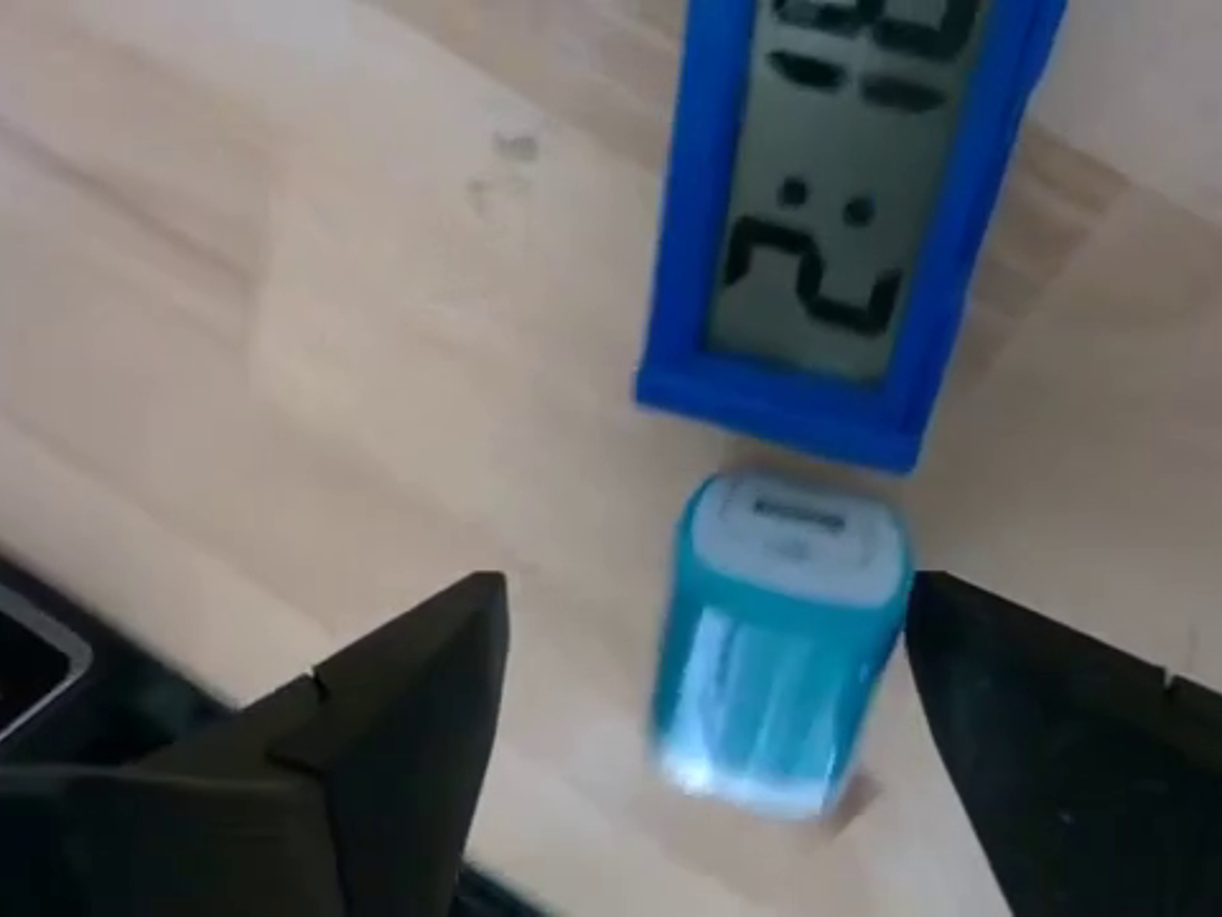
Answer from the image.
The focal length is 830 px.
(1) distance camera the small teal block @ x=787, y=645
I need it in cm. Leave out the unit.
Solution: 9.9
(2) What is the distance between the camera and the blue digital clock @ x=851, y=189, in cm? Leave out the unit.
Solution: 8.8
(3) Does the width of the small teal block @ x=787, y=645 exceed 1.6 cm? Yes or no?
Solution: yes
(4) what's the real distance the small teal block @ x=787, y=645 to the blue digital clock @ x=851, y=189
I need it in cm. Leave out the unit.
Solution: 5.3
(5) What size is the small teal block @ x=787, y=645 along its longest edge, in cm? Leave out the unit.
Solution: 4.4
